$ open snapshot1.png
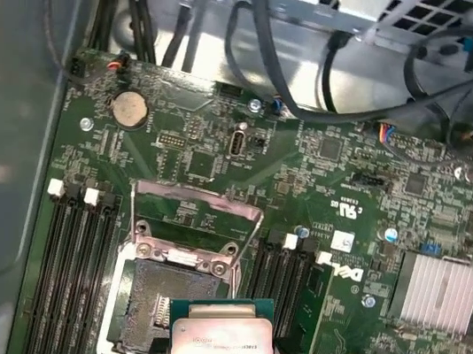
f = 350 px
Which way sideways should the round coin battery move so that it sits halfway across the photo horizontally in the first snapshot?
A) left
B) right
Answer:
B
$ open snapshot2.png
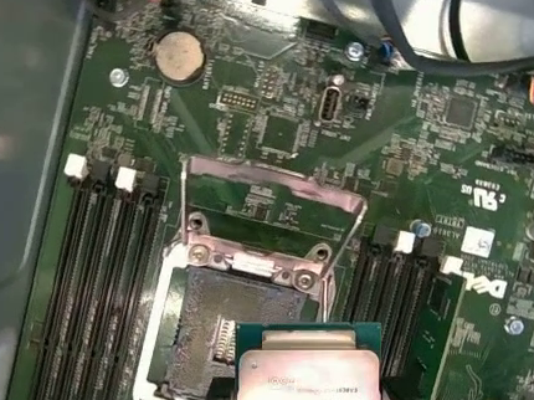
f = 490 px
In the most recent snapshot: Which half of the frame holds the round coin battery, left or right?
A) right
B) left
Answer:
B
